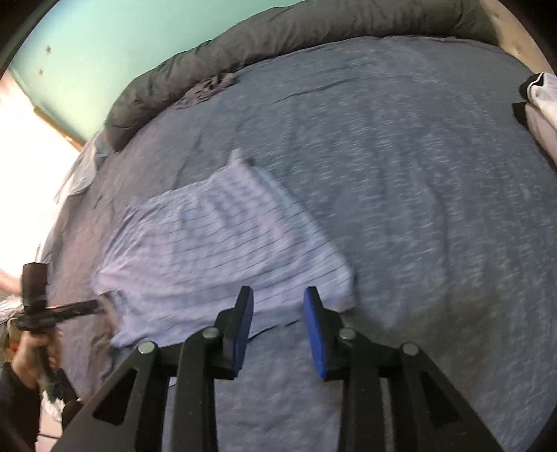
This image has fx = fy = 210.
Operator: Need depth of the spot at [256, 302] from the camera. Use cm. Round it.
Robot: 20 cm
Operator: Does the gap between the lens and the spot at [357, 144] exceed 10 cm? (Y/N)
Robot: Y
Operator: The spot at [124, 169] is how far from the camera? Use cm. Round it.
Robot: 58 cm
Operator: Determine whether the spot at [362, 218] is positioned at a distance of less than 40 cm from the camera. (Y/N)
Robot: Y
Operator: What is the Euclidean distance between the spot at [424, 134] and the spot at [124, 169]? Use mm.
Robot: 822 mm
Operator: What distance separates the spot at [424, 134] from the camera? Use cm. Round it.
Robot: 20 cm
